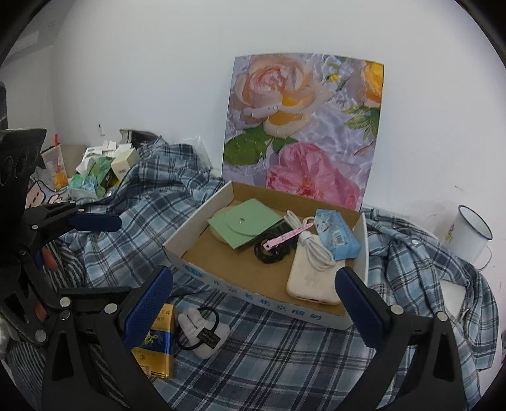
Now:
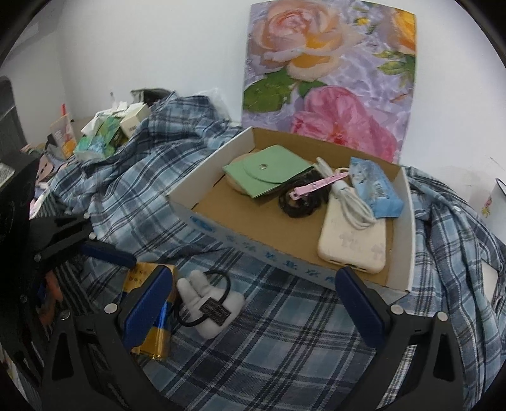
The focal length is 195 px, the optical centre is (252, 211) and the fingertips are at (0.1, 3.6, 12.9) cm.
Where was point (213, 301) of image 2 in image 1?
[206, 330]
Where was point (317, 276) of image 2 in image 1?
[286, 310]
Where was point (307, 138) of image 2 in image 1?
[279, 192]
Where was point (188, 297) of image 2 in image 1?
[186, 328]
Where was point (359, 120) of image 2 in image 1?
[326, 172]
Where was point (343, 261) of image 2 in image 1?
[307, 297]
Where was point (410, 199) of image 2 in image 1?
[366, 242]
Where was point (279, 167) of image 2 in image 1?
[255, 221]
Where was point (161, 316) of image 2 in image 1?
[166, 344]
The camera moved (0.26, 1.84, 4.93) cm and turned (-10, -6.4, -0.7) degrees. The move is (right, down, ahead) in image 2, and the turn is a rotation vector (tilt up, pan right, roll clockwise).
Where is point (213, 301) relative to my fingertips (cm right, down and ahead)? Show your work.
In image 1: (206, 330)
Lens distortion: too large to triangulate
Depth ≈ 12.9 cm
Right of the camera ≈ -2.9 cm
Down from the camera ≈ 6.5 cm
From the fingertips = (right, down, depth) - fingertips = (-2.9, 6.5, 12.9) - (0.1, 3.6, 12.9) = (-3.0, 2.9, 0.0) cm
Between the fingers? no
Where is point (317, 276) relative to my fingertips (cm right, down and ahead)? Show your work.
In image 1: (286, 310)
Lens distortion: too large to triangulate
Depth ≈ 14.3 cm
Right of the camera ≈ 5.2 cm
Down from the camera ≈ 5.2 cm
From the fingertips = (right, down, depth) - fingertips = (5.2, 5.2, 14.3) - (0.1, 3.6, 12.9) = (5.1, 1.6, 1.4) cm
Between the fingers? no
